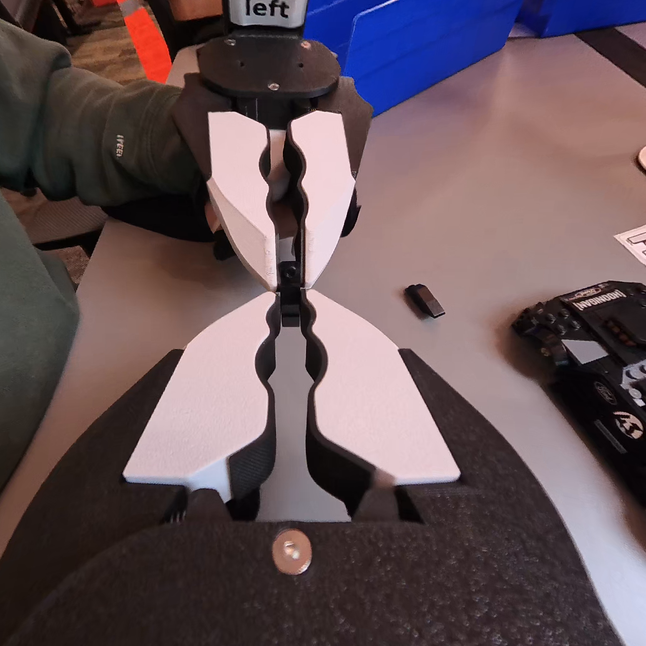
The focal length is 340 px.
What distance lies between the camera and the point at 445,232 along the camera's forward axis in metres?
0.280

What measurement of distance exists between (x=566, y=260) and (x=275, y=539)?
0.285 metres

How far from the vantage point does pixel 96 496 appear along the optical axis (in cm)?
5.7

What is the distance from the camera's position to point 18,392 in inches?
7.40

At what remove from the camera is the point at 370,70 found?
32.9cm

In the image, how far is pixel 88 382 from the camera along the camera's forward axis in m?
0.220

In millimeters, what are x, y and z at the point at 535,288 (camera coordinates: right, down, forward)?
(143, -24, 247)

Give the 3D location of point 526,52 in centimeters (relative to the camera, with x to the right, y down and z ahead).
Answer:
(24.9, -34.0, 44.1)

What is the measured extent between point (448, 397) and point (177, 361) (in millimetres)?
70

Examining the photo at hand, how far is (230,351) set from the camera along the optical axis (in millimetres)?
93

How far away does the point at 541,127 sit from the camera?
350 millimetres

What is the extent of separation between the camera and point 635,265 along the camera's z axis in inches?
9.98

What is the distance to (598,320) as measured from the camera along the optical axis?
0.648ft

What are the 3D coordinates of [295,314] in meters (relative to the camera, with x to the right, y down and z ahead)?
(-0.013, -0.004, 0.139)

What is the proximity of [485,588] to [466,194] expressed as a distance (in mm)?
310

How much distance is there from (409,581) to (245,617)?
0.023 m
